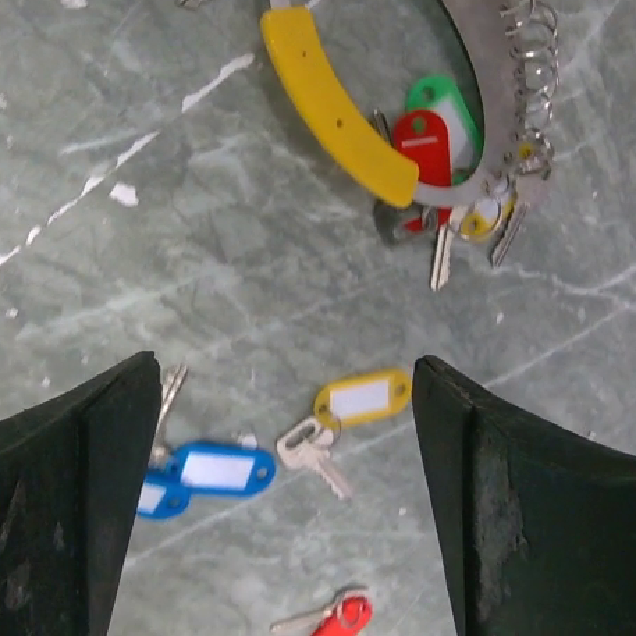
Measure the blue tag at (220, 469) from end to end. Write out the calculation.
Real size ≈ 4.7 cm
Edges: (166, 465), (274, 473)
Size in pixels = √((274 - 166)² + (473 - 465)²) = 108 px
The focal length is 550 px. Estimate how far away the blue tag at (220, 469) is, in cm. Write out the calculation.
Depth = focal length × real size / size in pixels = 550 × 4.7 / 108 = 23.9 cm
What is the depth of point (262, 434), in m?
0.231
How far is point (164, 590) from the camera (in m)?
0.236
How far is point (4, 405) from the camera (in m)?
0.187
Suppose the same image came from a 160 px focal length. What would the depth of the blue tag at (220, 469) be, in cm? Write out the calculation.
Depth = focal length × real size / size in pixels = 160 × 4.7 / 108 = 7.0 cm
